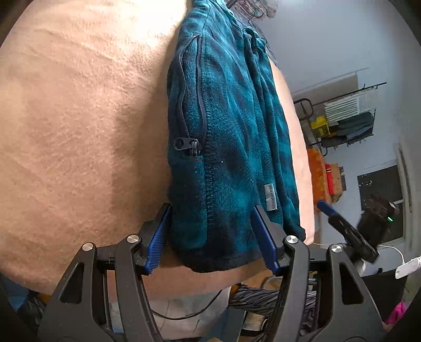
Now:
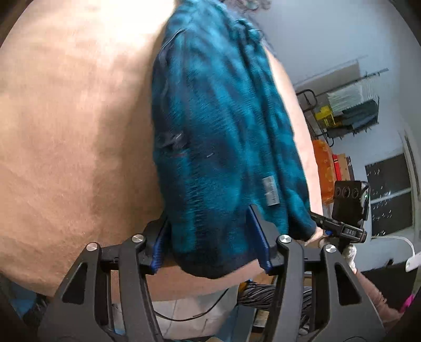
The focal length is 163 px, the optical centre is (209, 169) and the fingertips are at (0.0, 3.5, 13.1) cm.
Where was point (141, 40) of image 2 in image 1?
[155, 40]
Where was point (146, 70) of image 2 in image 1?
[160, 72]
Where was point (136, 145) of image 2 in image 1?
[149, 145]
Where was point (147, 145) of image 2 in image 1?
[160, 146]
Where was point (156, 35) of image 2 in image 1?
[169, 37]
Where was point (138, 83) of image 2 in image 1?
[152, 83]
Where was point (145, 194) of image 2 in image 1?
[158, 194]
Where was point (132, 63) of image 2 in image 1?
[146, 63]
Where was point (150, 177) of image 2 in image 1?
[163, 178]
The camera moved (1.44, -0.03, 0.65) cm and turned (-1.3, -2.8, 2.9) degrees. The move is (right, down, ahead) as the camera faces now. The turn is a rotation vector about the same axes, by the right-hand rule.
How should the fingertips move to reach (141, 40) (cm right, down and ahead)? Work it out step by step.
Same point in image 1: (155, 40)
Lens distortion: too large to triangulate
Estimated depth ≈ 12.2 cm
Right of the camera ≈ -7.4 cm
Down from the camera ≈ -14.1 cm
Offset = (right, down, depth) - fingertips = (-7.4, -14.1, 12.2) - (0.0, 3.5, 13.1) = (-7.4, -17.6, -0.9) cm
Between the fingers? no
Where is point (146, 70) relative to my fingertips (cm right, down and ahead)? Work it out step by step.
Same point in image 1: (160, 72)
Lens distortion: too large to triangulate
Estimated depth ≈ 12.6 cm
Right of the camera ≈ -6.0 cm
Down from the camera ≈ -9.5 cm
Offset = (right, down, depth) - fingertips = (-6.0, -9.5, 12.6) - (0.0, 3.5, 13.1) = (-6.0, -13.0, -0.5) cm
Between the fingers? no
